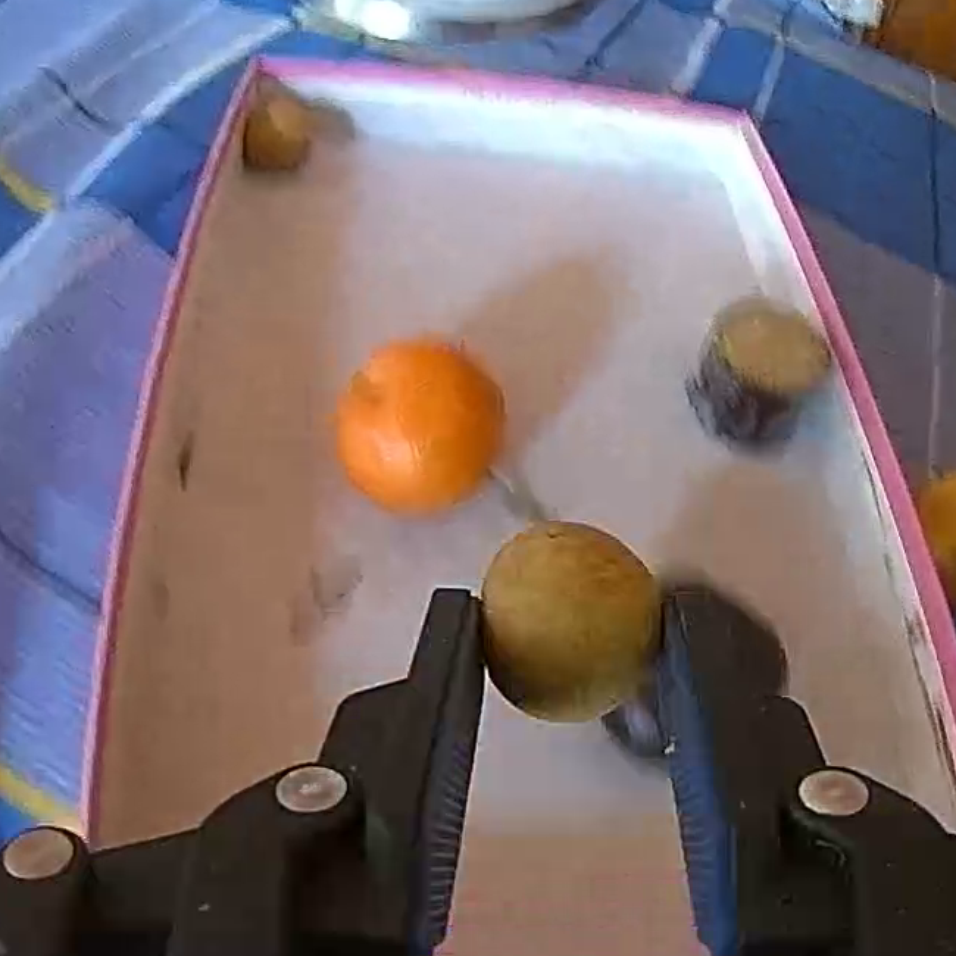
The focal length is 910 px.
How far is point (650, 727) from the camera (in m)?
0.180
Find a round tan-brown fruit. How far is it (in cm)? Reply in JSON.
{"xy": [569, 616], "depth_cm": 10.9}
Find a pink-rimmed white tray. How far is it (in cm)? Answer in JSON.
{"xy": [221, 297], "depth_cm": 25.6}
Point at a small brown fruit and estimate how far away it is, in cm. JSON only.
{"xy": [280, 131], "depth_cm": 28.9}
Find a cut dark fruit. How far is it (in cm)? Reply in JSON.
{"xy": [758, 366], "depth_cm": 25.0}
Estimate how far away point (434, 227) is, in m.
0.299
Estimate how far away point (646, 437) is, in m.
0.260
